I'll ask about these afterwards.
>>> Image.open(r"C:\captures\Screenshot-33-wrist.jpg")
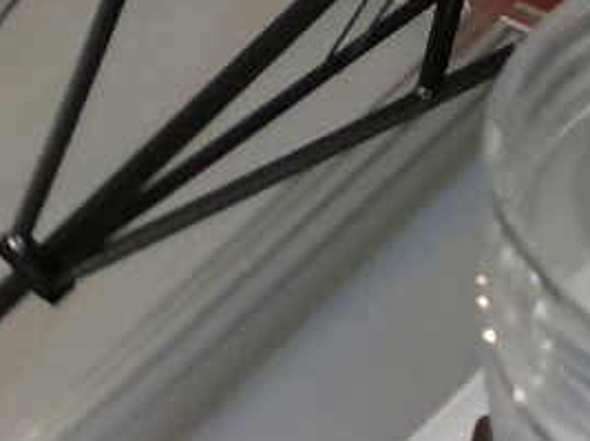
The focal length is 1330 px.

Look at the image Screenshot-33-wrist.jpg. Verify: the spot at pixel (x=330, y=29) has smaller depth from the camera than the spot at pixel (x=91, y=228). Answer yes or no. No
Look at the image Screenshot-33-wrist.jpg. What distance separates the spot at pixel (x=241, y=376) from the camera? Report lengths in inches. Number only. 45.9
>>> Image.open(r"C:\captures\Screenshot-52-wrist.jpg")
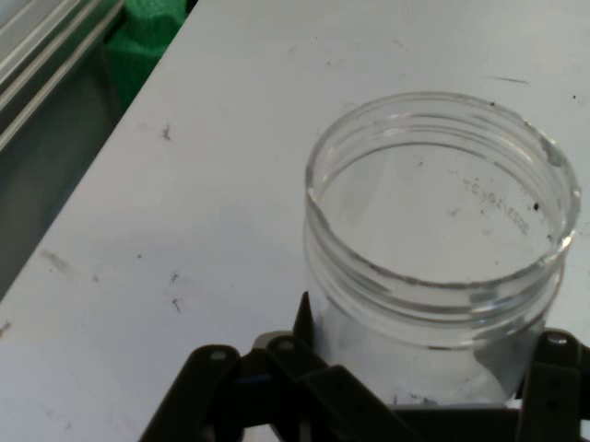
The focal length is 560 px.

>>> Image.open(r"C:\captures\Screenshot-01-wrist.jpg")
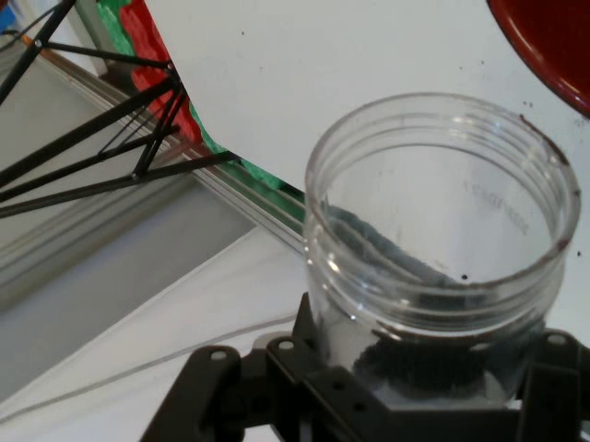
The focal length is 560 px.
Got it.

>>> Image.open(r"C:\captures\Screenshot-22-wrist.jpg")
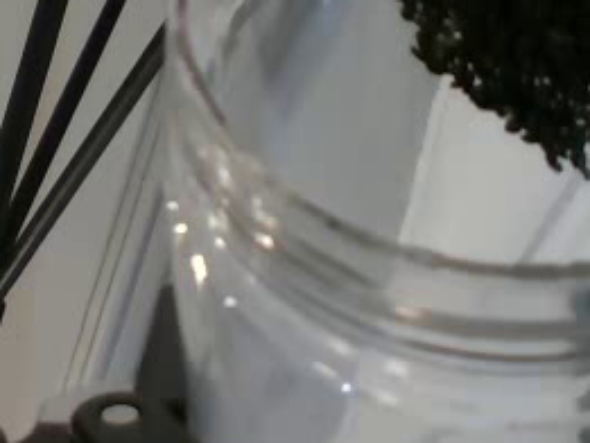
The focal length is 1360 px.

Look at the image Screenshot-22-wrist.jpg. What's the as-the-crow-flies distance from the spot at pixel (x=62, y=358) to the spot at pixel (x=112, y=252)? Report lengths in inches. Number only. 10.4
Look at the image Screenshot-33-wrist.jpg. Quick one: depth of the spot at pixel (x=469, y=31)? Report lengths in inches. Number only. 47.5
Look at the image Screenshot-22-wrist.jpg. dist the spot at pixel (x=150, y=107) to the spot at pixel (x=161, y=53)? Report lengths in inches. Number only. 12.1
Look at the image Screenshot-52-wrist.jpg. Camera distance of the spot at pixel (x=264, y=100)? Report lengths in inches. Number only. 17.8
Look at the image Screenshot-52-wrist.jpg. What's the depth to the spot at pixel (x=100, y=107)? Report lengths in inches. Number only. 30.1
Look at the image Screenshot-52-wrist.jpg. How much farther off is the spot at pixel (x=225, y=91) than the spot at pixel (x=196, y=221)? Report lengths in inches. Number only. 3.6
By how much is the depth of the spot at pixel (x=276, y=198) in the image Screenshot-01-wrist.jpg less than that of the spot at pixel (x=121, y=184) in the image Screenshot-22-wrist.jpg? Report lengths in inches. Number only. 14.9
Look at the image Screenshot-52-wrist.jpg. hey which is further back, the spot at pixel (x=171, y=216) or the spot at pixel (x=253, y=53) spot at pixel (x=253, y=53)
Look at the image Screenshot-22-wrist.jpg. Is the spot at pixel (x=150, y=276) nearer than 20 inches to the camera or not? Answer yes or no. No
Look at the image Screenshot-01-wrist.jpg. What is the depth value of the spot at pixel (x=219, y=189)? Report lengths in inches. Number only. 40.8
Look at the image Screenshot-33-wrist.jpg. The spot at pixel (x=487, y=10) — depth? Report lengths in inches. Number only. 47.2
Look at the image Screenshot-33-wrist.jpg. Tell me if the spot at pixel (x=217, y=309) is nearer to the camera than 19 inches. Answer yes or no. No
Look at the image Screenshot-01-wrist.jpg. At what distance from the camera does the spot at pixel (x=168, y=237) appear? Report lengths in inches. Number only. 41.0
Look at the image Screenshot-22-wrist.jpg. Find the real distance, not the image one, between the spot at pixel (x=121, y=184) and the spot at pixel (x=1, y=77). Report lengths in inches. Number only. 23.6
